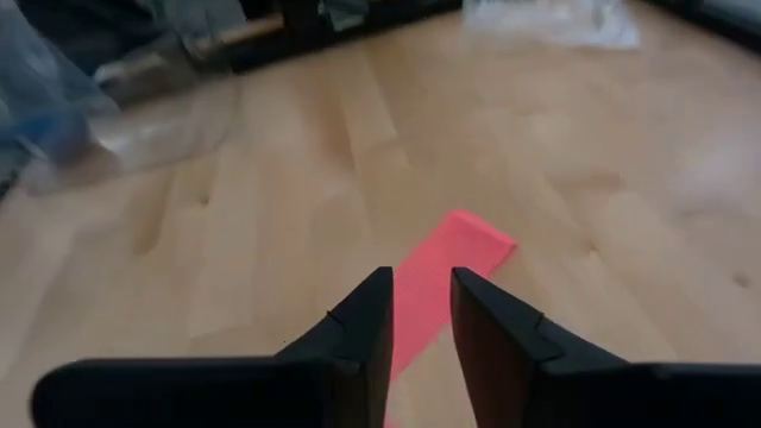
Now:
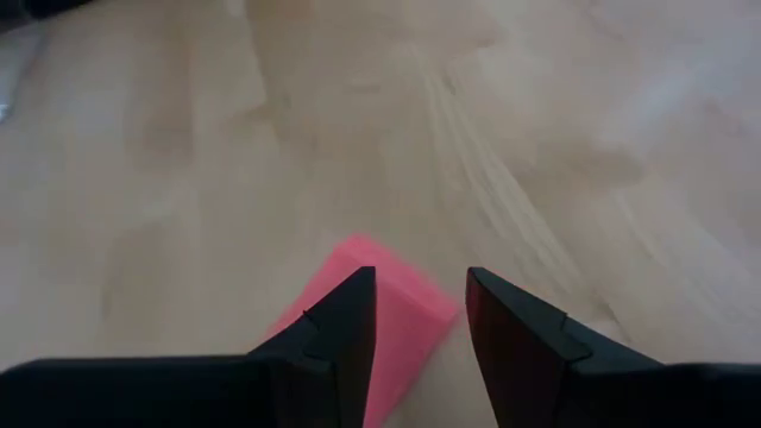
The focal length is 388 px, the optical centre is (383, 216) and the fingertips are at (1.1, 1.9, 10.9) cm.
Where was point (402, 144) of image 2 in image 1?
[484, 165]
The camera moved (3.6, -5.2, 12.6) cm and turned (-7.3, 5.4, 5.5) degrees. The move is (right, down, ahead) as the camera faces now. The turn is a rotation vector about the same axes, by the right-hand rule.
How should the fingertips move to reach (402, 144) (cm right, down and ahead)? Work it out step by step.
Same point in image 1: (484, 165)
Lens distortion: small
Without the rotation = (484, 165) rotated by (7.3, -5.4, -5.5) degrees = (440, 107)
Shift in x = 440 - 402 = 38 px
Pixels from centre = 440 - 383 = 57 px
Depth = (focal length * move right - pixels from centre * move ahead) / shift = (388 * 3.6 - 57 * 12.6) / 38 = (1396.8 - 718.2) / 38 = 678.6 / 38 = 17.9 cm
Right of the camera = (x - centre x) * depth / focal length = (402 - 383) * 17.9 / 388 = 0.9 cm
Down from the camera = (y - centre y) * depth / focal length = (144 - 216) * 17.9 / 388 = -3.3 cm
From the fingertips = (right, down, depth) - fingertips = (0.9, -3.3, 17.9) - (1.1, 1.9, 10.9) = (-0.2, -5.2, 7.0) cm
If I closed now, would that point be between the fingertips? no
